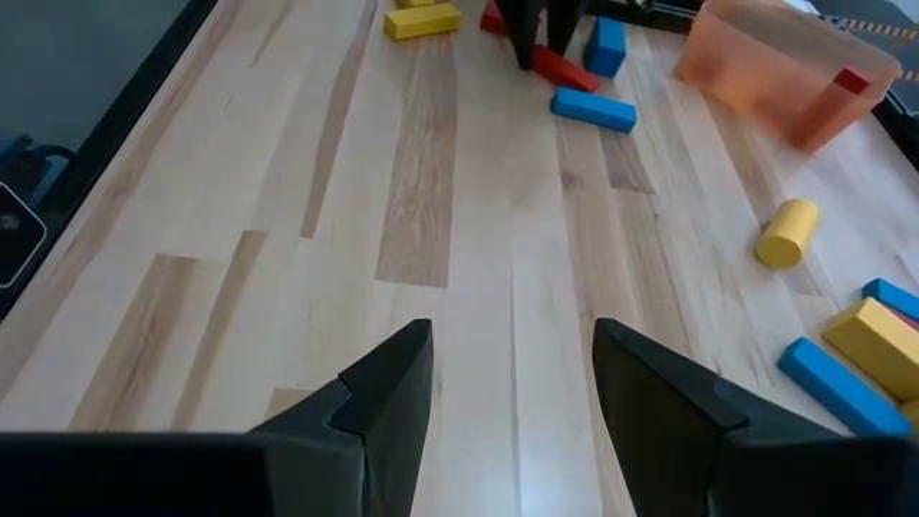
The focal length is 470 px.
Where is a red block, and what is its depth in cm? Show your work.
Pixel: (553, 66)
Endpoints: (535, 57), (594, 90)
Span in pixels = sqrt((594 - 535)^2 + (90 - 57)^2) = 68 px
True span ≈ 6.6 cm
Distance = focal length * true span / span in pixels = 470 * 6.6 / 68 = 45.6 cm
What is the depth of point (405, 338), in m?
0.093
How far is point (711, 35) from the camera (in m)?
0.472
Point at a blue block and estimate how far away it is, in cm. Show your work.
Pixel: (859, 407)
Endpoints: (832, 411), (858, 378)
Span in pixels = sqrt((858 - 832)^2 + (411 - 378)^2) = 42 px
True span ≈ 2.7 cm
Distance = focal length * true span / span in pixels = 470 * 2.7 / 42 = 30.2 cm
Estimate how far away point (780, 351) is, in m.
0.320
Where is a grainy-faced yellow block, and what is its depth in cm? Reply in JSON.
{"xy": [783, 243], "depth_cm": 35.0}
